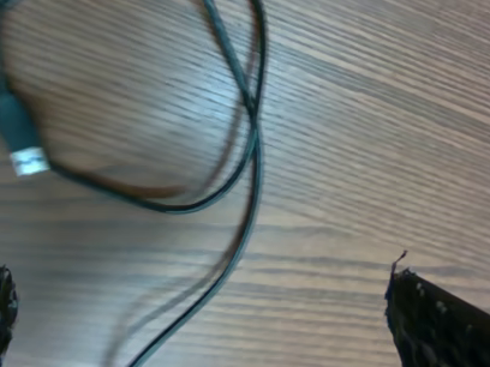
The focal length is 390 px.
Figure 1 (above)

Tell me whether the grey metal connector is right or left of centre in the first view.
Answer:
left
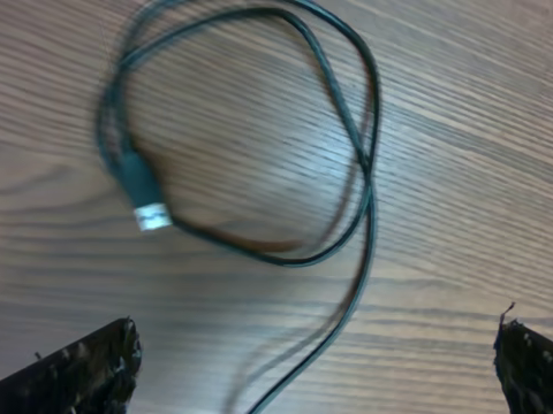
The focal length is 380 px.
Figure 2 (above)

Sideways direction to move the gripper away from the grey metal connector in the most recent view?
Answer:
right
